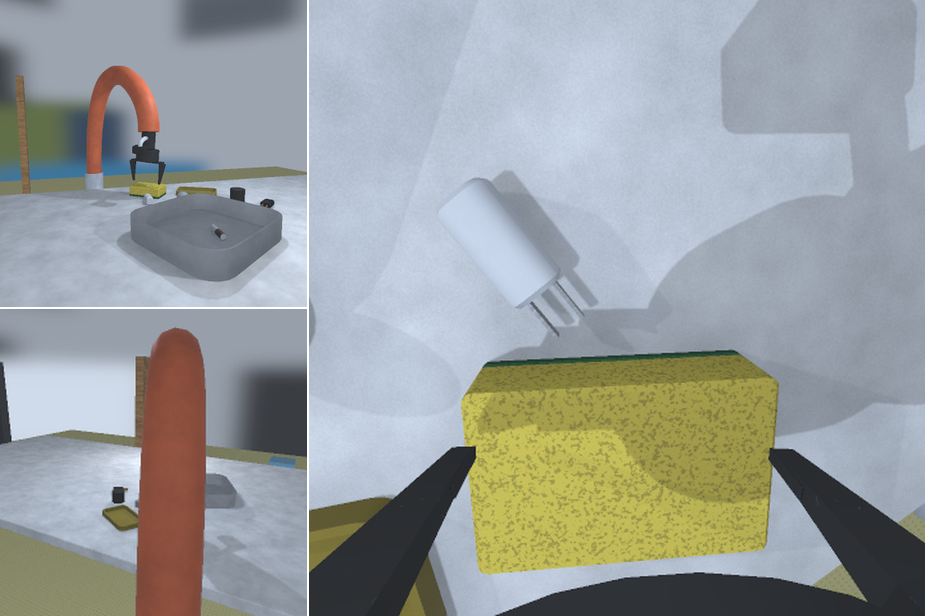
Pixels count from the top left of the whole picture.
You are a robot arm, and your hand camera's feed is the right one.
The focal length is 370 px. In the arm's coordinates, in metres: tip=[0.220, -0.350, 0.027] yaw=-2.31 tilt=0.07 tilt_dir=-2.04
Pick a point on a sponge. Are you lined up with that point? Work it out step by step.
Sponge: pixel (618, 458)
Going straight down, the gripper lands at: (617, 428)
Error right in the picture ≈ 0.002 m
Error up in the picture ≈ -0.012 m
Picture right, in the arm's axes = (cos(yaw), sin(yaw)) = (cos(-2.31), sin(-2.31)) = (-0.674, -0.739)
Picture up, in the arm's axes = (-sin(yaw), cos(yaw)) = (0.739, -0.674)
Move = error right * picture right + error up * picture up = 0.002 * (-0.674, -0.739) + (-0.012) * (0.739, -0.674) = (-0.010, 0.007) m
New position = tip + move = (0.220, -0.350) + (-0.010, 0.007) = (0.210, -0.343) m
Distance to move = sqrt((-0.010)^2 + 0.007^2) = 0.012 m
Lined up (within 0.02 m)? 0.012 < 0.02, so yes
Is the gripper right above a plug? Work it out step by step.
Plug: pixel (502, 245)
Going straight down, the gripper lands at: (617, 428)
Error right in the picture ≈ -0.040 m
Error up in the picture ≈ 0.063 m
Picture right, in the arm's axes = (cos(yaw), sin(yaw)) = (cos(-2.31), sin(-2.31)) = (-0.674, -0.739)
Picture up, in the arm's axes = (-sin(yaw), cos(yaw)) = (0.739, -0.674)
Move = error right * picture right + error up * picture up = -0.040 * (-0.674, -0.739) + 0.063 * (0.739, -0.674) = (0.074, -0.013) m
New position = tip + move = (0.220, -0.350) + (0.074, -0.013) = (0.294, -0.363) m
Distance to move = sqrt(0.074^2 + (-0.013)^2) = 0.075 m
Lined up (within 0.02 m)? 0.075 >= 0.02, so no
